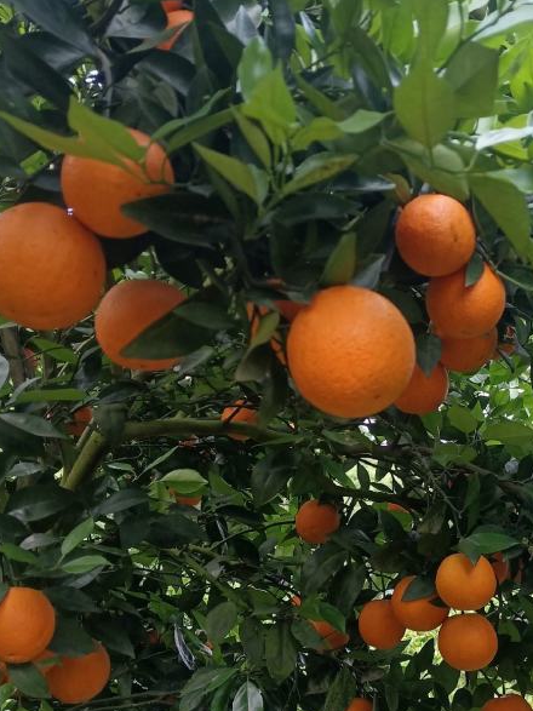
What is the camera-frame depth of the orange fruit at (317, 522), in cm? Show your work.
Opposite edges: (294, 522), (340, 522)
Real size across the line of sight ≈ 7.1 cm
Apparent size = 340 - 294 = 46 px
Focal length ≈ 880 px
Depth = focal length × real size / apparent size = 880 × 7.1 / 46 = 135.8 cm
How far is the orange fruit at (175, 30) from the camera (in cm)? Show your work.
Opposite edges: (188, 9), (159, 48)
Real size across the line of sight ≈ 3.8 cm
Apparent size = √((188 - 159)² + (48 - 9)²) = 49 px
Depth = focal length × real size / apparent size = 880 × 3.8 / 49 = 68.2 cm
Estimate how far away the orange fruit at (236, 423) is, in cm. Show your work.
Opposite edges: (240, 400), (240, 441)
Real size across the line of sight ≈ 5.5 cm
Apparent size = 441 - 400 = 41 px
Depth = focal length × real size / apparent size = 880 × 5.5 / 41 = 118.0 cm
